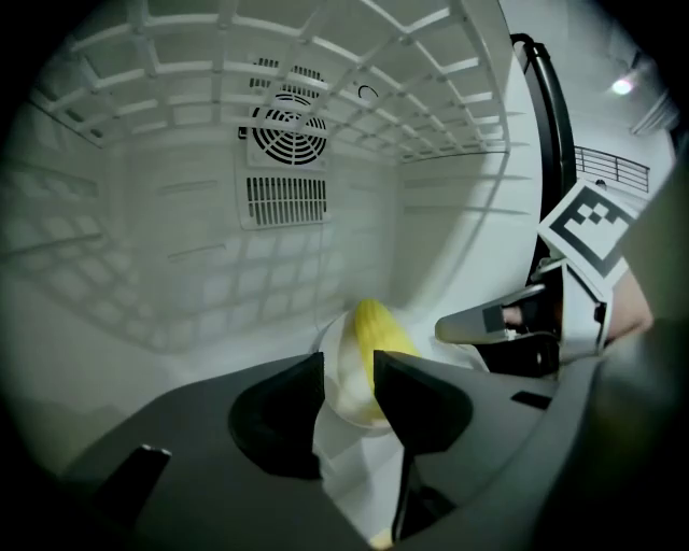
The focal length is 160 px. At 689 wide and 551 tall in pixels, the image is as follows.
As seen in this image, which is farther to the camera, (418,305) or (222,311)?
(418,305)

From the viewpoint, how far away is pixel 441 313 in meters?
0.234

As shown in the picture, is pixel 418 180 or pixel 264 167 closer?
pixel 264 167

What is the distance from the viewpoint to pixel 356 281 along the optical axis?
248 mm

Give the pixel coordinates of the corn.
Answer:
(379, 335)

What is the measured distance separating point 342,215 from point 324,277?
8.4 centimetres

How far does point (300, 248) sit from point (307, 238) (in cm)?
1.4

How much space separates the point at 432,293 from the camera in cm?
24.0

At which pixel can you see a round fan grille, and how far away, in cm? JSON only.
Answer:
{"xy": [291, 146], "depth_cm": 12.9}

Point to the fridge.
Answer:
[163, 270]

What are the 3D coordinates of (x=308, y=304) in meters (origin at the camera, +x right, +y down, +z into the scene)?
(-0.049, 0.038, 0.205)

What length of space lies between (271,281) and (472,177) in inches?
10.59

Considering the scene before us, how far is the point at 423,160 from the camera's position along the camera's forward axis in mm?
192

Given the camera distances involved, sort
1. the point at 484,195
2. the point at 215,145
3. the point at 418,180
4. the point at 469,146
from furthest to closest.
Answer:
the point at 418,180 → the point at 484,195 → the point at 469,146 → the point at 215,145

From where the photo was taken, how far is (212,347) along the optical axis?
0.137 m

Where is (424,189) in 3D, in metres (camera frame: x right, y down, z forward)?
(0.113, -0.123, 0.207)

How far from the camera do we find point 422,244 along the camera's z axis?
0.234m

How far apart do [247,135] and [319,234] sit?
5.03 inches

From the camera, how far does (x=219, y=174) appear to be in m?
0.109

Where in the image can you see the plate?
(336, 371)

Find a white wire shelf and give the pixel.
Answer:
(324,44)

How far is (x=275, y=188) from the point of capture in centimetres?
14.5
